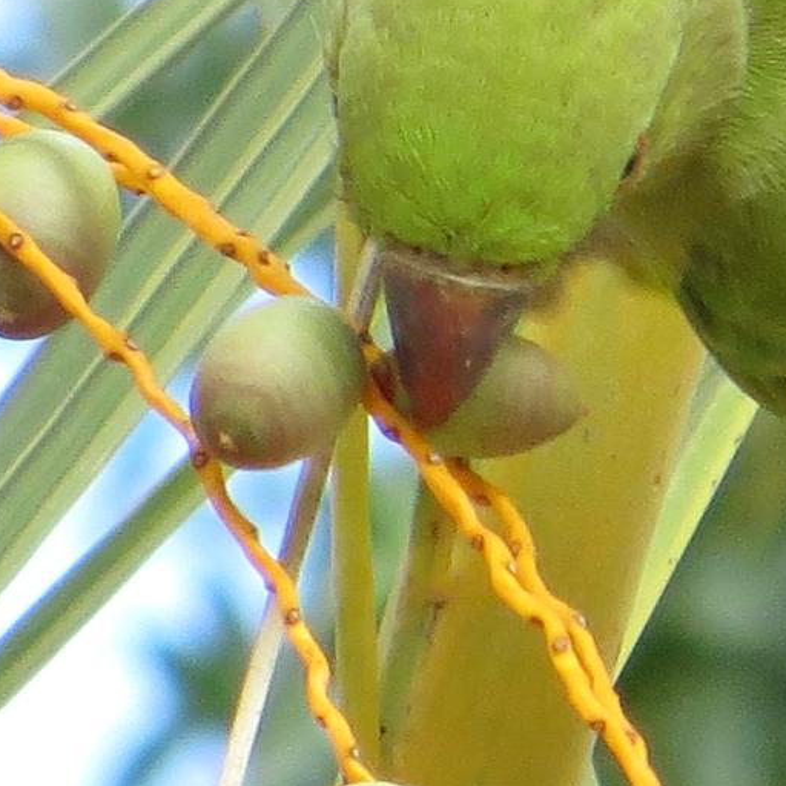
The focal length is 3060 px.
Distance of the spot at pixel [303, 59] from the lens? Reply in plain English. The spot at pixel [303, 59] has a depth from the camera of 365 mm.
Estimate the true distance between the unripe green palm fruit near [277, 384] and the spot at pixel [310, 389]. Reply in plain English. A string stretched from the unripe green palm fruit near [277, 384] to the spot at pixel [310, 389] would measure 4 mm.
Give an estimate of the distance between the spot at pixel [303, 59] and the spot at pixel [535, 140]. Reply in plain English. The spot at pixel [303, 59] and the spot at pixel [535, 140] sit about 79 mm from each other.
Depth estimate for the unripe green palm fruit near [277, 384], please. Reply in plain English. The z-distance from the camera to the unripe green palm fruit near [277, 384] is 274 mm.
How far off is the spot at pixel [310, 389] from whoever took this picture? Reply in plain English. In camera coordinates, the spot at pixel [310, 389] has a depth of 277 mm.
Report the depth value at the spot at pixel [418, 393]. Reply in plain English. The distance between the lens and the spot at pixel [418, 393] is 299 mm.
